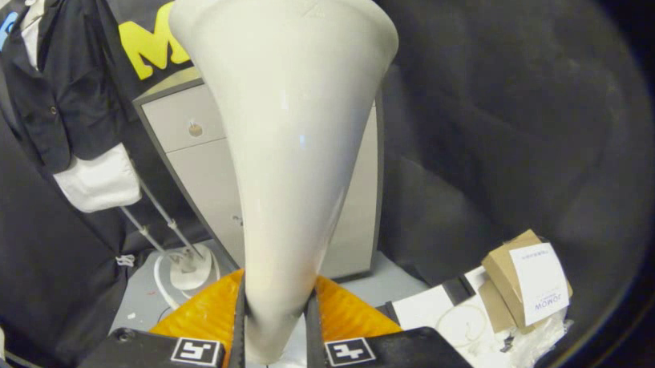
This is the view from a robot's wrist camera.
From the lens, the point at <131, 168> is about 20.9in away.
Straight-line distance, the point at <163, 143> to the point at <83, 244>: 51.7in.
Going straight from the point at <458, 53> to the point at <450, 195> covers 18.4in.
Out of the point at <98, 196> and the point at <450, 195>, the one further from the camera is the point at <450, 195>.
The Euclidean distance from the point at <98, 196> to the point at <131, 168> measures 6.4in.
